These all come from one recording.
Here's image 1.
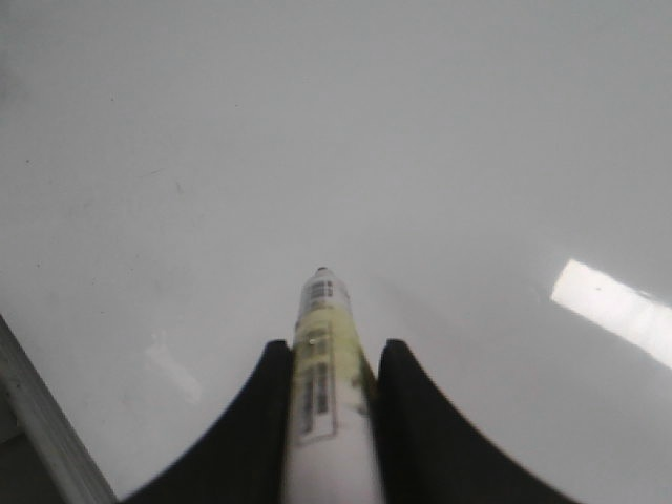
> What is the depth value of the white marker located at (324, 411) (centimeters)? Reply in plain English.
Close to 8.4 centimeters.
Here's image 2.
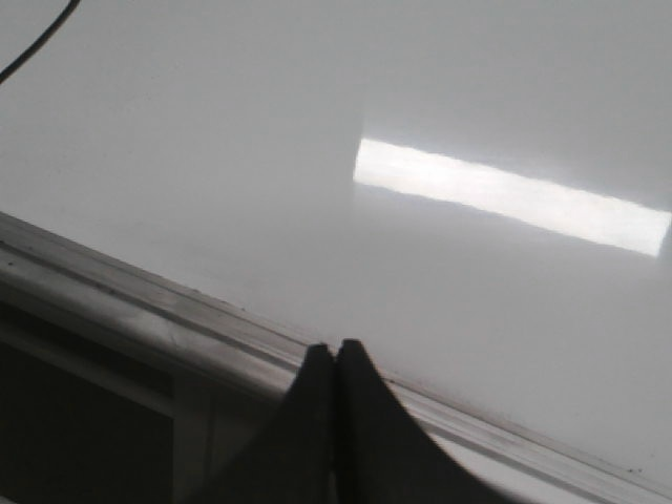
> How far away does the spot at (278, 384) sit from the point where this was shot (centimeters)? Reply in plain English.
About 15.5 centimeters from the camera.
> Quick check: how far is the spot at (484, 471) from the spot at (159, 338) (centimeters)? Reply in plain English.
I'd say 10.3 centimeters.
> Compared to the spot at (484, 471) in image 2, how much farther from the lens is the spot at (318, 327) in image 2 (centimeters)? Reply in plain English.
3.2 centimeters.
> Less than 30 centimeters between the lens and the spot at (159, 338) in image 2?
Yes.
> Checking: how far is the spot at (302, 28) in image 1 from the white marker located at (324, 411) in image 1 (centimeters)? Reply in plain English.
Around 30.0 centimeters, point to point.
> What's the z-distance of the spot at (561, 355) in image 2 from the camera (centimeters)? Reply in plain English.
The depth is 17.1 centimeters.
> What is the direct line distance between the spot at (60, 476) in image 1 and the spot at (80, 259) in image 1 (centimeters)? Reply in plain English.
Roughly 12.1 centimeters.
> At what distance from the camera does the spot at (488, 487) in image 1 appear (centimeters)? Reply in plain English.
Roughly 6.2 centimeters from the viewpoint.
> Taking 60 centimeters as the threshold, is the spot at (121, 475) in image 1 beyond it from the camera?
No.
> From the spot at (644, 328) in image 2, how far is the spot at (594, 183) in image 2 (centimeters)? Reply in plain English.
Straight line: 5.3 centimeters.
